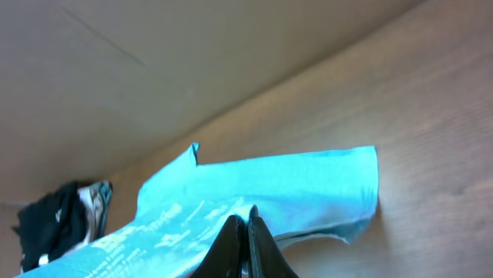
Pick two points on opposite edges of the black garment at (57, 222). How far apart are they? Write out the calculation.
Physical size ~ 22.2 cm
Opposite edges: (20, 239), (85, 211)
Apparent size = sqrt((85 - 20)**2 + (239 - 211)**2) = 71 px
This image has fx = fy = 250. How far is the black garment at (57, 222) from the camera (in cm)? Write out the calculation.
Depth = focal length * physical size / apparent size = 250 * 22.2 / 71 = 78.2 cm
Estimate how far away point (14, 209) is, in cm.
97.4
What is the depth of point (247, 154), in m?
0.644
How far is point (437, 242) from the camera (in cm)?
39.9
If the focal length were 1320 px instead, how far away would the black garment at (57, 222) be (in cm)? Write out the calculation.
Depth = focal length * physical size / apparent size = 1320 * 22.2 / 71 = 412.7 cm
